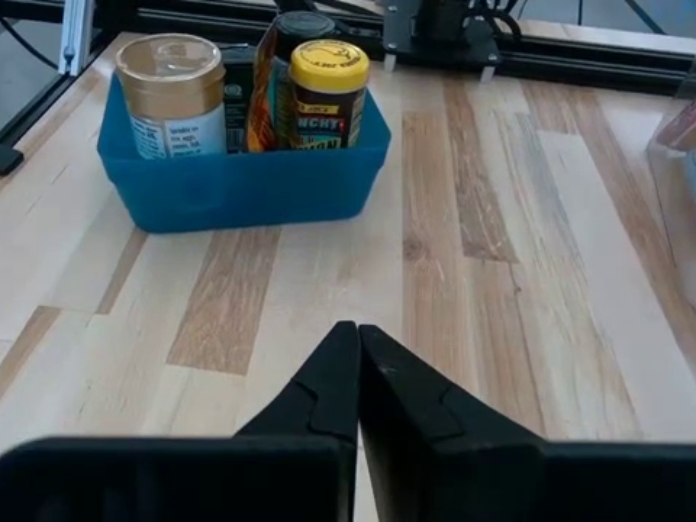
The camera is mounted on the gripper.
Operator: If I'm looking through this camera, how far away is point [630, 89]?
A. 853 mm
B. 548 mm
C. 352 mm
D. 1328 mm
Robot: B
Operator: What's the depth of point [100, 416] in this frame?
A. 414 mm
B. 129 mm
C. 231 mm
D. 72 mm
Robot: C
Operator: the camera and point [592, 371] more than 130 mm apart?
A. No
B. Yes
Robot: B
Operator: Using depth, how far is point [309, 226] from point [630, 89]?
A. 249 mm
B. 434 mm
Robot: B
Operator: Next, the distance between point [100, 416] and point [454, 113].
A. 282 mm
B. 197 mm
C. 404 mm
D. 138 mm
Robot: C
